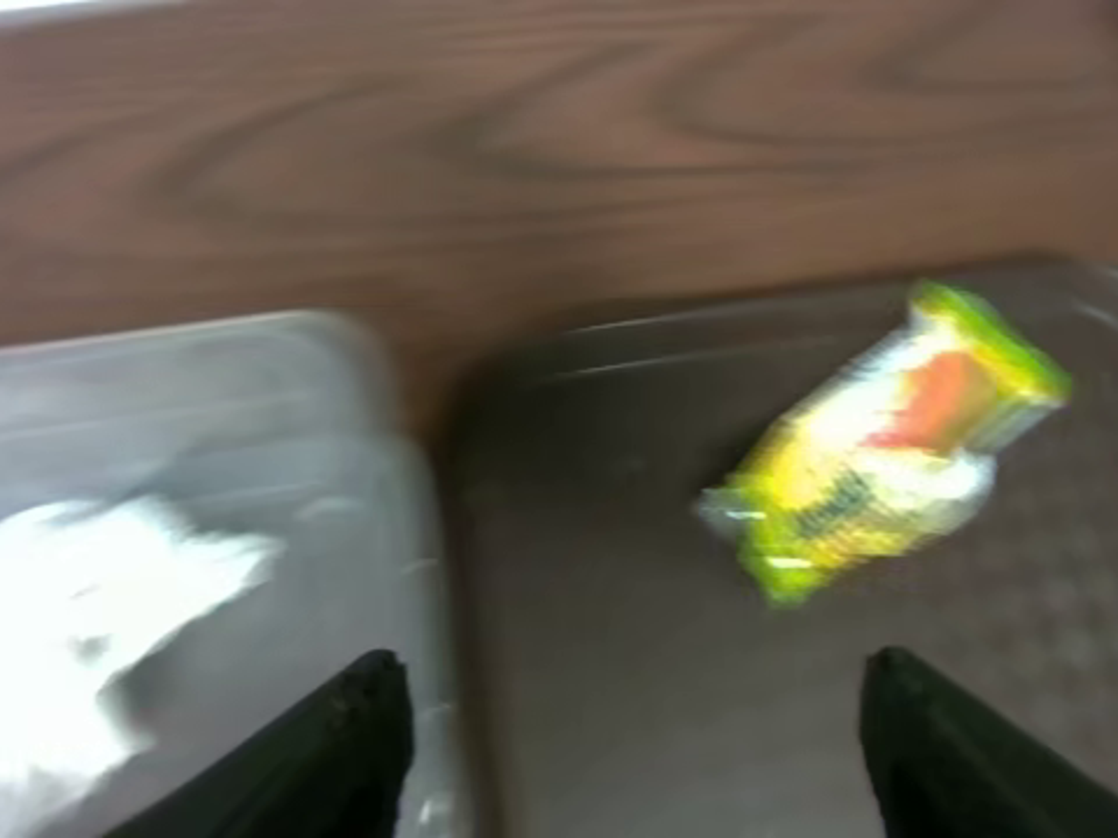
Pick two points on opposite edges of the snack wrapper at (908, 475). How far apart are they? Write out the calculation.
Physical size ~ 7.2 cm
Opposite edges: (824, 386), (957, 527)
Size in pixels = sqrt((957 - 824)**2 + (527 - 386)**2) = 194 px
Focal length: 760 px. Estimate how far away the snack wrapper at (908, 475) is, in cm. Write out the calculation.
Depth = focal length * physical size / size in pixels = 760 * 7.2 / 194 = 28.2 cm
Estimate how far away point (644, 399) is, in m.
0.279
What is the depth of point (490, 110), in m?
0.322
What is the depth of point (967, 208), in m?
0.327
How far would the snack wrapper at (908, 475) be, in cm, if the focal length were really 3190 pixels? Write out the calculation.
Depth = focal length * physical size / size in pixels = 3190 * 7.2 / 194 = 118.4 cm
